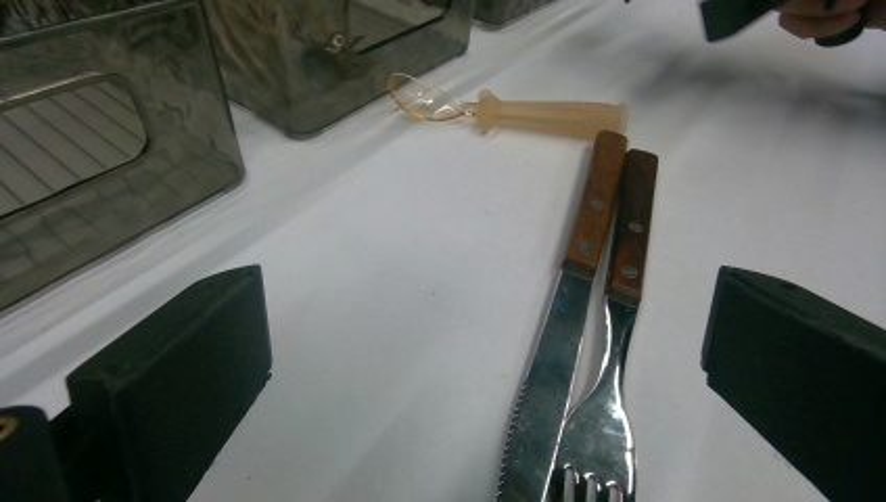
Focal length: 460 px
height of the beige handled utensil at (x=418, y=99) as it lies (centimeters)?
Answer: 1.6 centimeters
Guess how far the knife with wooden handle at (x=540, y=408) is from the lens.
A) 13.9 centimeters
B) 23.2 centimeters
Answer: A
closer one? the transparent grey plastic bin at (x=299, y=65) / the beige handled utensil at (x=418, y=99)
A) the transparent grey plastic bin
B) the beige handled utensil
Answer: A
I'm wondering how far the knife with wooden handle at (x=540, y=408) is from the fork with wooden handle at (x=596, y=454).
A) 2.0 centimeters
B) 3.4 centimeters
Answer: A
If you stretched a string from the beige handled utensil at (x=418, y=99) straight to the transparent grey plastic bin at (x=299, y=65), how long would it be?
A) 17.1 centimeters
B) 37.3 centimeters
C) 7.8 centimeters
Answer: C
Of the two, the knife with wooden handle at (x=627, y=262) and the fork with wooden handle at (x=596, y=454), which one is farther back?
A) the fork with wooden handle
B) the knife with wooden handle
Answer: B
